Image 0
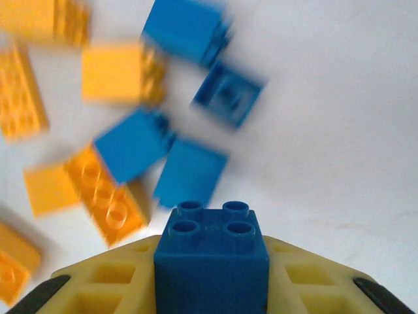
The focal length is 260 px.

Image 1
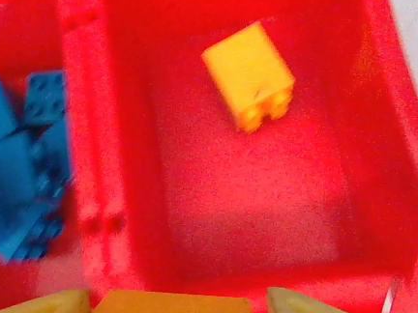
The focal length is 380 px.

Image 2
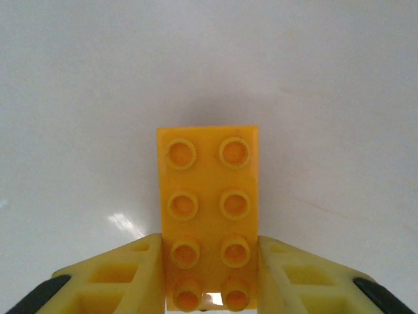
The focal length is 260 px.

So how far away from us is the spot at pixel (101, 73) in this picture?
0.103 metres
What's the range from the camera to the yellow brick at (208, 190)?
0.082 metres
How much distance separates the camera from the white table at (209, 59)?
0.102 metres
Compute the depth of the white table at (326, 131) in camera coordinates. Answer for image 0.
0.162 metres
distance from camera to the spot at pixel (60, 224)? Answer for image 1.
0.209 metres
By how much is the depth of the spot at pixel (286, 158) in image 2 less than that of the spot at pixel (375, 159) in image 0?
0.051 metres
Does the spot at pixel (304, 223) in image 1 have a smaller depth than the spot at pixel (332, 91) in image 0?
no
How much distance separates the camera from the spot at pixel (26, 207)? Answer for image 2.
0.111 metres
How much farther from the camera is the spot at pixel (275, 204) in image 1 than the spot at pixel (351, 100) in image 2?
0.106 metres
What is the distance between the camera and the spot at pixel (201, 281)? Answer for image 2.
0.085 metres
